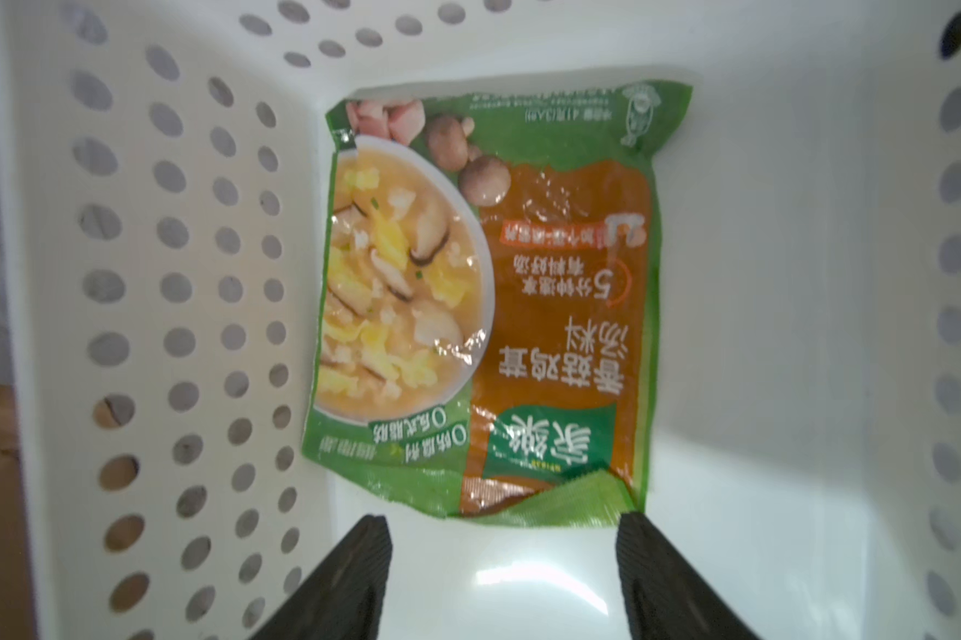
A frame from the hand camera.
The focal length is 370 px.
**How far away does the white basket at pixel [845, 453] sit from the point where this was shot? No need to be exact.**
It's roughly 11 centimetres from the lens.

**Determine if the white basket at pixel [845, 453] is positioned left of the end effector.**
no

